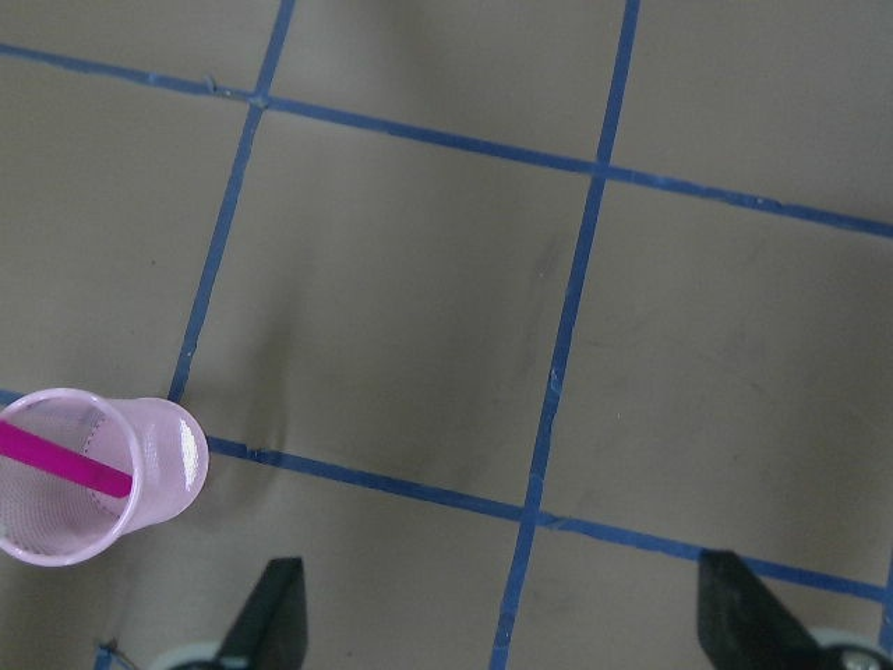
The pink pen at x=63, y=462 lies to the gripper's left.
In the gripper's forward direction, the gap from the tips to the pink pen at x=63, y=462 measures one hundred eighty-six millimetres.
